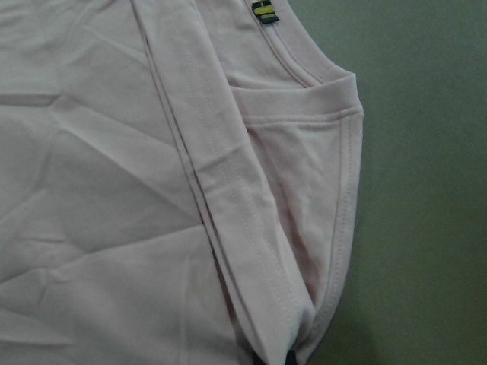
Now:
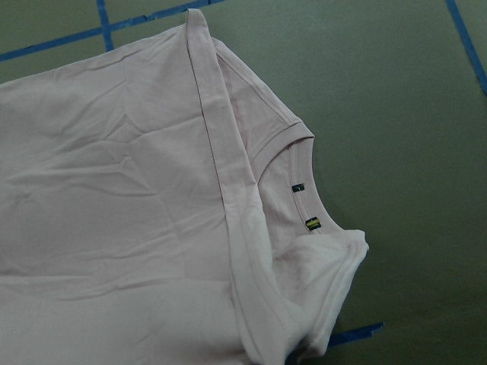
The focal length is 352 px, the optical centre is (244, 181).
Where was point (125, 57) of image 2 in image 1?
out of view
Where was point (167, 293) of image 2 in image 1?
out of view
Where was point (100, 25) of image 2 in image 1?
out of view
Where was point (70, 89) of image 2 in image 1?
out of view
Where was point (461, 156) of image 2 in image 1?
out of view
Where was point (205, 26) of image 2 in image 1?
out of view
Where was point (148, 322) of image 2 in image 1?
out of view
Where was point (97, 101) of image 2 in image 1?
out of view
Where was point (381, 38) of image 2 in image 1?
out of view
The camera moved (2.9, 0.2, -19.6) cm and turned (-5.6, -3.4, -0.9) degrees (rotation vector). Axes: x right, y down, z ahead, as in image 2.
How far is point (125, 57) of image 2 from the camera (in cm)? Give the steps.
In image 1: out of view, so can't triangulate
Depth by eye: about 40.6 cm
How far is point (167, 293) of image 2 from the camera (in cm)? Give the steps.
In image 1: out of view, so can't triangulate
Depth by eye: about 33.6 cm
